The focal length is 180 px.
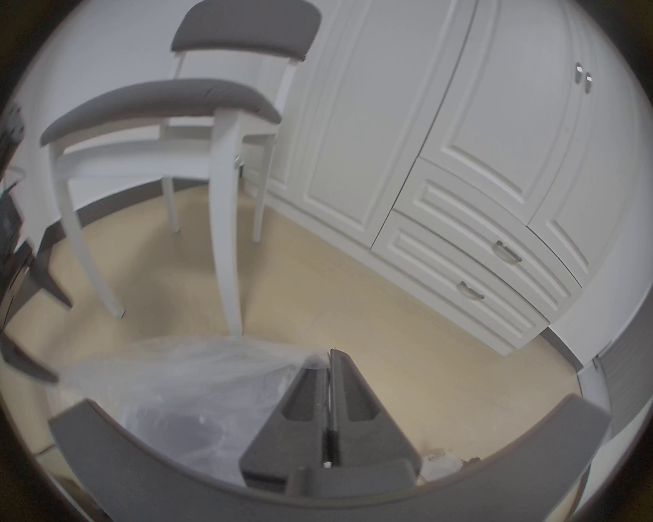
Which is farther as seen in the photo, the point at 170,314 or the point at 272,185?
the point at 272,185

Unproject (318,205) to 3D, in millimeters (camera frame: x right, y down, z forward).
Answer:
(-34, -231, 705)

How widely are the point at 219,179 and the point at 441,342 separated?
0.72 meters

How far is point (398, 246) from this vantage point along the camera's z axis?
1.974 ft

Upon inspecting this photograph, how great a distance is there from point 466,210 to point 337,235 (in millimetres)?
476

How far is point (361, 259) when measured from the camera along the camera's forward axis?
718 millimetres

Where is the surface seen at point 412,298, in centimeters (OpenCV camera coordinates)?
(34.2, 14.9, 64.9)

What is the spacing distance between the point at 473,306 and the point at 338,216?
61.8cm

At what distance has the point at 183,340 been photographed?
307mm

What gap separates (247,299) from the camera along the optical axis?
17.68 inches

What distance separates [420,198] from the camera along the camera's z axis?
487 mm

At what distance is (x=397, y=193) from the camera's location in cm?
52.3

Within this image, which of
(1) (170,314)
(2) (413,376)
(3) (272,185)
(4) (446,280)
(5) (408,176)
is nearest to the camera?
(1) (170,314)

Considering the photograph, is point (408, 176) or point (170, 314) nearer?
point (170, 314)

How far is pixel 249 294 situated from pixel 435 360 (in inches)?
23.54

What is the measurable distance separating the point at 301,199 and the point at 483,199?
66.5cm

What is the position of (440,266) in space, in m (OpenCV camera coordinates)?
(0.394, 0.019, 0.542)

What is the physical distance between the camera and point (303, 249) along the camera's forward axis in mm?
686

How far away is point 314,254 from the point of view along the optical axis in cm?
68.1

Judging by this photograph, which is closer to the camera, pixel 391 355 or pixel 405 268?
pixel 391 355

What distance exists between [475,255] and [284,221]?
772 mm

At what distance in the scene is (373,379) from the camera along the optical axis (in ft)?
1.23

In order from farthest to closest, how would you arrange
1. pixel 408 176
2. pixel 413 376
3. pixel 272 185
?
pixel 272 185
pixel 408 176
pixel 413 376
